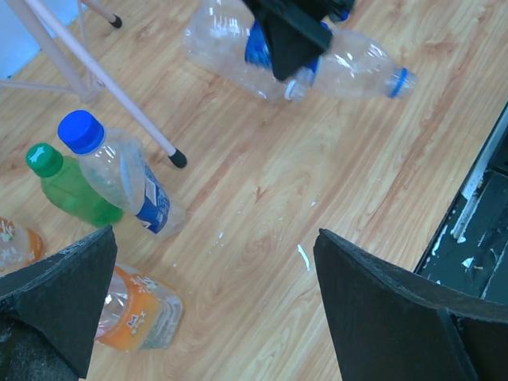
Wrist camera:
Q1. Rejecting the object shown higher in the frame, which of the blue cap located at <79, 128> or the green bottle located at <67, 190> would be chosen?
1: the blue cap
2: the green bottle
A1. 2: the green bottle

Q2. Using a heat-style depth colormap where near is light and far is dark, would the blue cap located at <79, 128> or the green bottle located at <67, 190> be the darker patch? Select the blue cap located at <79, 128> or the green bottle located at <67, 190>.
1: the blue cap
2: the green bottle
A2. 2: the green bottle

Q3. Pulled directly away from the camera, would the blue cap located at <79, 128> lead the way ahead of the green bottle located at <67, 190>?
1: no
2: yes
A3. 1: no

